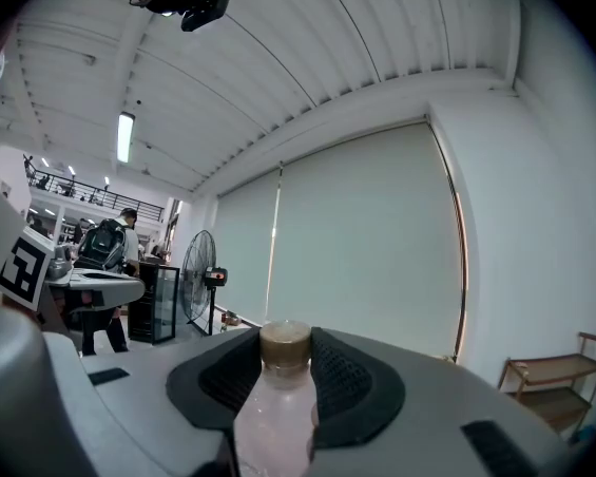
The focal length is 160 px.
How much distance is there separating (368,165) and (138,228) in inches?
320.96

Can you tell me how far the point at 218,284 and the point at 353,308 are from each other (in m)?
1.14

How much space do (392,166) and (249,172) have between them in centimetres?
197.4

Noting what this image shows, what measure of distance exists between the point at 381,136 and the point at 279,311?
207.8cm

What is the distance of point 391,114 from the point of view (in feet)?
4.06

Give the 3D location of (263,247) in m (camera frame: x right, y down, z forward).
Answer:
(-0.431, 0.109, 1.940)

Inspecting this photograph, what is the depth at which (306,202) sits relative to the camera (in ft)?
5.61

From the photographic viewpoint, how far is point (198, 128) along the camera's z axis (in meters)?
1.75

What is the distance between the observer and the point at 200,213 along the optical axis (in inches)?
116.97

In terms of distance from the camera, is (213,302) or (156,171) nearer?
(213,302)

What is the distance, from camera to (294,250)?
64.92 inches

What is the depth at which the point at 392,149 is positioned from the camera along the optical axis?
1.28 meters

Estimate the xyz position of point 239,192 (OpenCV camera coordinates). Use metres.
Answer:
(-0.984, -0.797, 2.590)

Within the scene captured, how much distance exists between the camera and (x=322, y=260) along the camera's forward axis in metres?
1.45

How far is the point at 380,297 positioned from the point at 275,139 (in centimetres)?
208.5

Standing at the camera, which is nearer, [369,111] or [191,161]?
[369,111]

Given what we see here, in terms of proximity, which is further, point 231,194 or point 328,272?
point 231,194

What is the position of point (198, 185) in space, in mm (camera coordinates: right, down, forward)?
(-2246, -1253, 3198)

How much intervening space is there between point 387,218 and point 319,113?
4.351 ft

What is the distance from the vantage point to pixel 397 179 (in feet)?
4.00

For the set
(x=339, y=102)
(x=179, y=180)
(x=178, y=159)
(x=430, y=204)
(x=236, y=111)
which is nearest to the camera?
(x=430, y=204)

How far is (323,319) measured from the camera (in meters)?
1.30

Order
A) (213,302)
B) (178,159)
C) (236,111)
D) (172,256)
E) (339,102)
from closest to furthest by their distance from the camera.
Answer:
1. (213,302)
2. (339,102)
3. (236,111)
4. (178,159)
5. (172,256)
